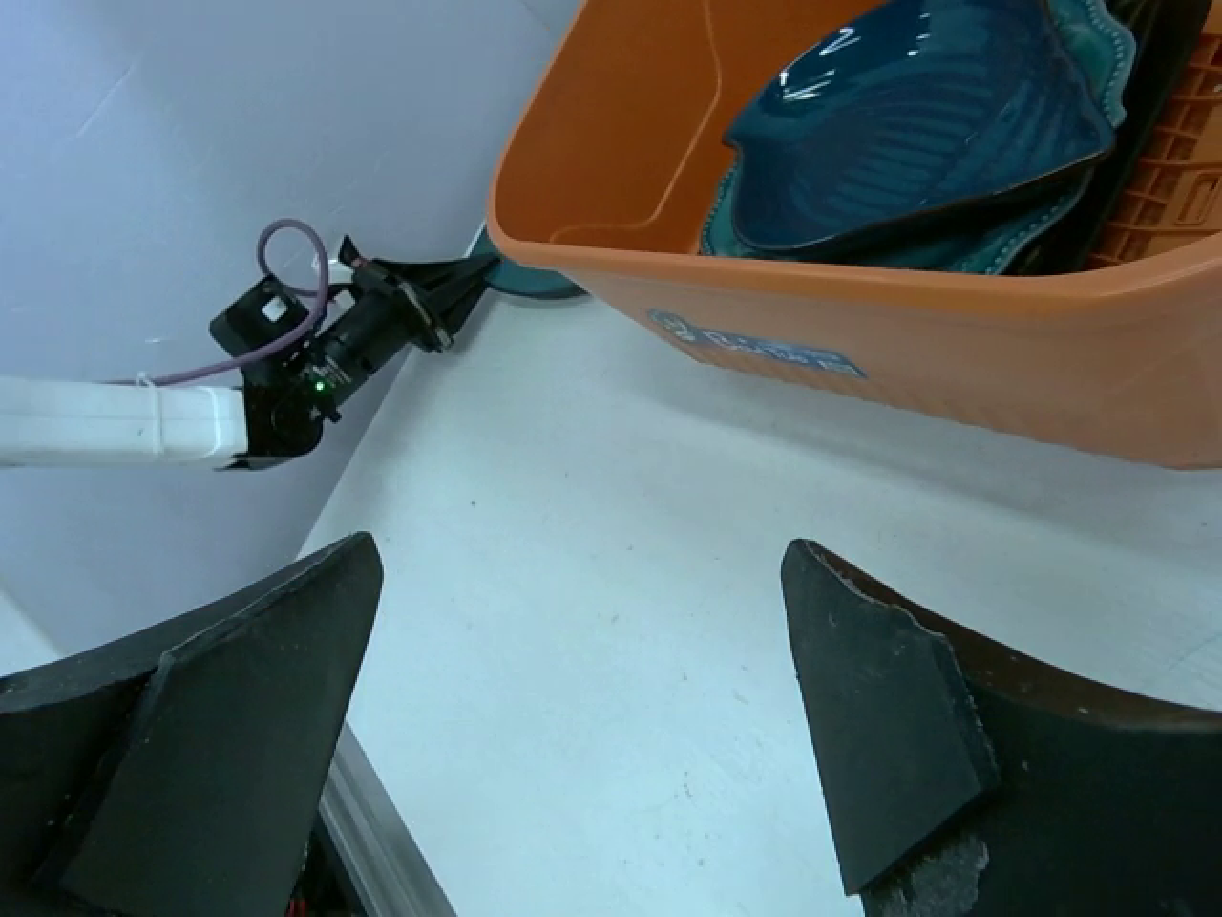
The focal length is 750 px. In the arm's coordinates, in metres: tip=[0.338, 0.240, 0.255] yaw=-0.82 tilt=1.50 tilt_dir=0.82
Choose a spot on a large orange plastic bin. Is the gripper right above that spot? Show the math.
Large orange plastic bin: at (1100, 362)
Where the gripper would land: (977, 759)
Error right in the picture ≈ 0.094 m
Error up in the picture ≈ 0.073 m
Picture right, in the arm's axes = (cos(yaw), sin(yaw)) = (cos(-0.82), sin(-0.82)) = (0.682, -0.731)
Picture up, in the arm's axes = (-sin(yaw), cos(yaw)) = (0.731, 0.682)
Move = error right * picture right + error up * picture up = 0.094 * (0.682, -0.731) + 0.073 * (0.731, 0.682) = (0.117, -0.019) m
Goal = tip + move = (0.338, 0.240) + (0.117, -0.019) = (0.455, 0.221) m
Distance to move = sqrt(0.117^2 + (-0.019)^2) = 0.119 m
Lined up (within 0.02 m)? 0.119 >= 0.02, so no
